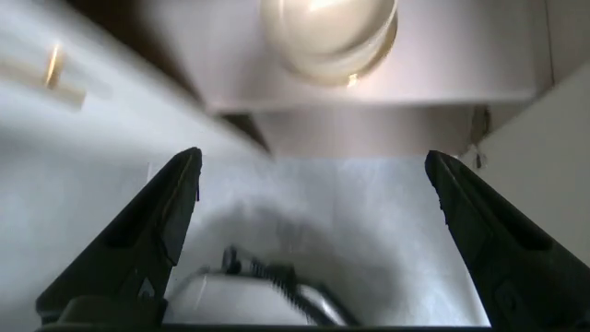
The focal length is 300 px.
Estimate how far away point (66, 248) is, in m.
0.668
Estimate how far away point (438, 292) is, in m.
0.652
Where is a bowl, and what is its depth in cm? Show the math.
Position in the image: (327, 31)
Endpoints: (269, 43), (393, 43)
Size in pixels = 393 - 269 = 124 px
Physical size ≈ 13.5 cm
Distance = focal length · physical size / size in pixels = 300 · 13.5 / 124 = 32.7 cm
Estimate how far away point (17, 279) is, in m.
0.581
